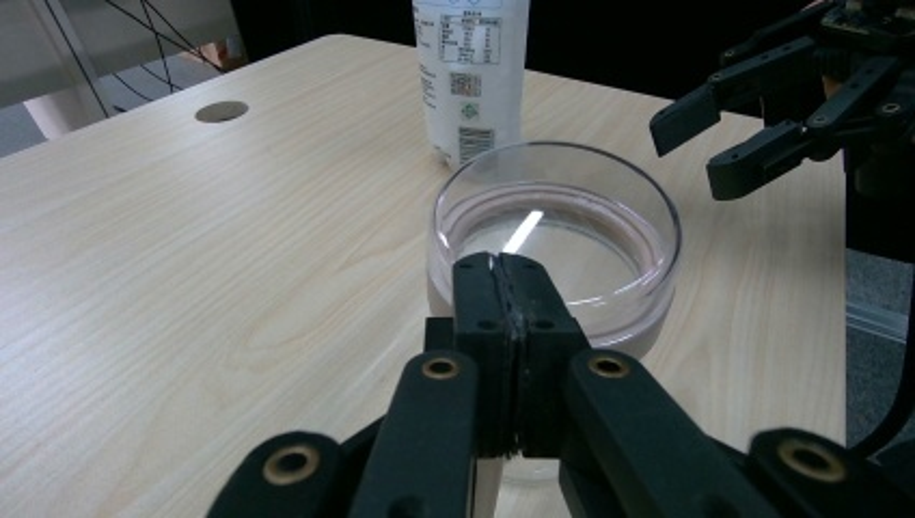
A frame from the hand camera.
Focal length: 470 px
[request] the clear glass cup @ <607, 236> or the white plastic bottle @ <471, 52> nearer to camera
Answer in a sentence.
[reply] The clear glass cup is nearer.
